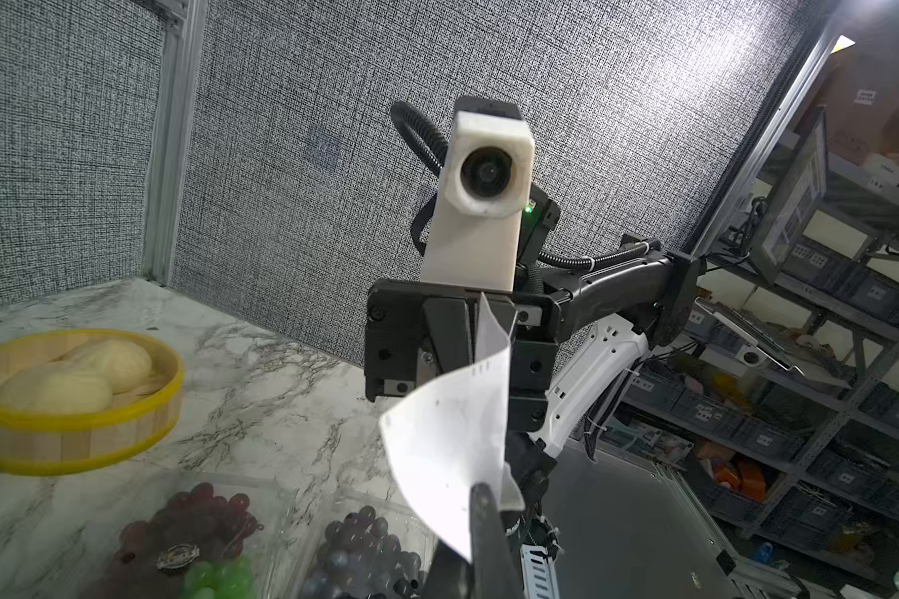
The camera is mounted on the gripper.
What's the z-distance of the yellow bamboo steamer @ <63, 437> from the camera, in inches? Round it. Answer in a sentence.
Along the camera's viewing axis, the yellow bamboo steamer @ <63, 437> is 12 in out.
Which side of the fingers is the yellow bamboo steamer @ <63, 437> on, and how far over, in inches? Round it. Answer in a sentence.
Compared with the fingertips, the yellow bamboo steamer @ <63, 437> sits off to the side by 15 in left.
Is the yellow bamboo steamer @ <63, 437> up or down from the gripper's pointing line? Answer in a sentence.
For pointing at the yellow bamboo steamer @ <63, 437>, the required vertical shift in the gripper frame is down.
